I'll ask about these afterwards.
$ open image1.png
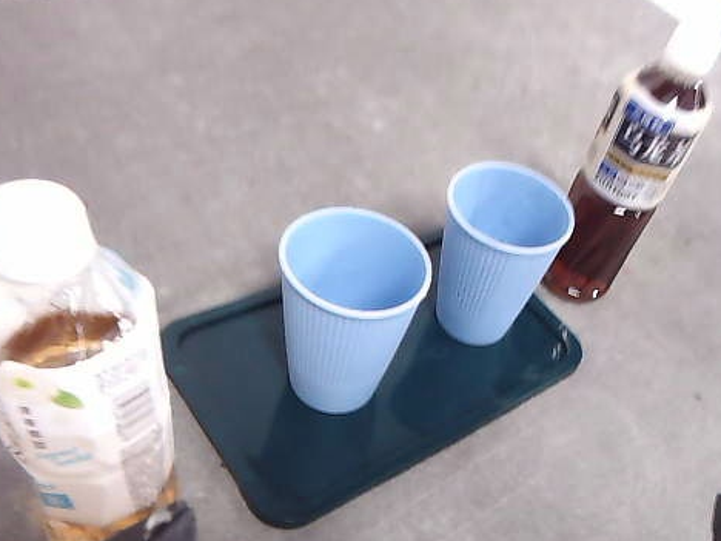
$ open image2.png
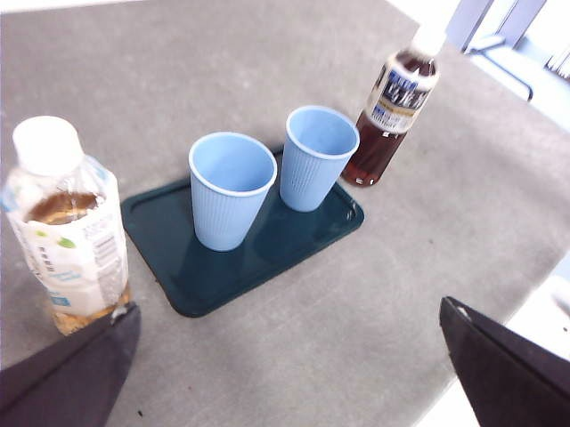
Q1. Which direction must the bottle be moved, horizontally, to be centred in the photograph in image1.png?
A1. right

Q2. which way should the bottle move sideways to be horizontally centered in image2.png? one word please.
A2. right

